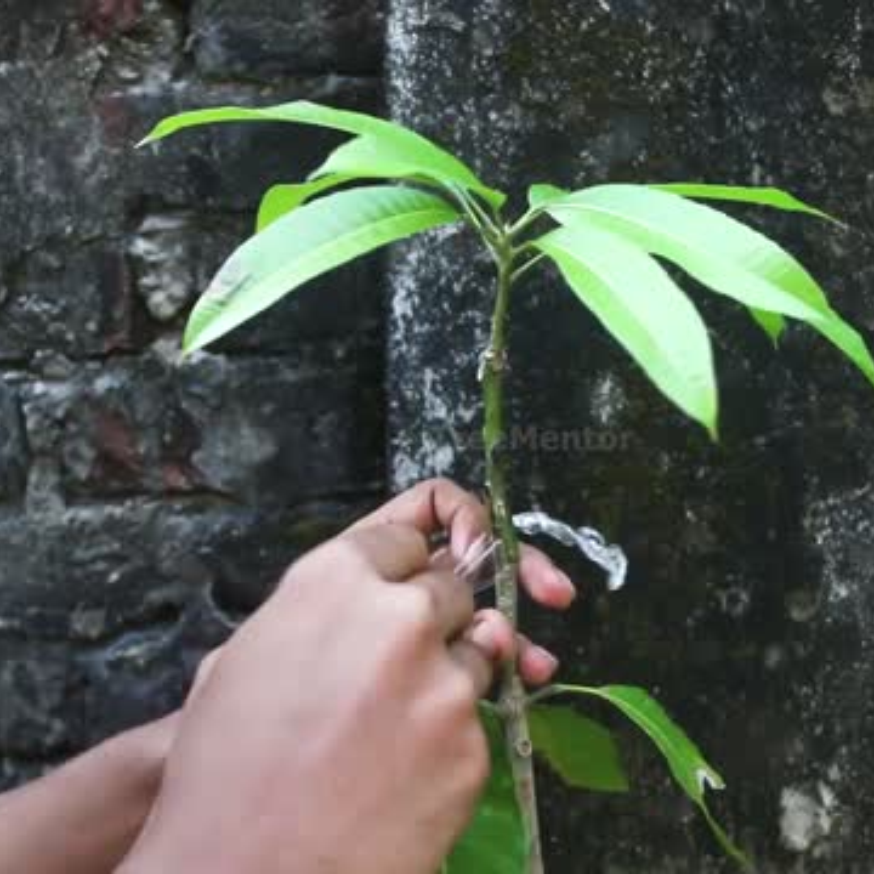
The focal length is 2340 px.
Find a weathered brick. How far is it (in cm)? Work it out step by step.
Location: (214, 426)
Edge pixels: (30, 428), (377, 423)
Span in the image = √((377 − 30)² + (428 − 423)²) = 347 px
Real span ≈ 21.7 cm
Depth = focal length × real span / span in the image = 2340 × 21.7 / 347 = 146.3 cm
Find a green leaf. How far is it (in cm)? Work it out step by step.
Location: (358, 125)
Edge pixels: (163, 120), (503, 197)
Span in the image = √((503 − 163)² + (197 − 120)²) = 349 px
Real span ≈ 16.8 cm
Depth = focal length × real span / span in the image = 2340 × 16.8 / 349 = 112.6 cm
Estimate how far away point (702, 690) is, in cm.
139.6
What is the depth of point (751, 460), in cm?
139.0
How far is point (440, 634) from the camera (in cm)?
114.8
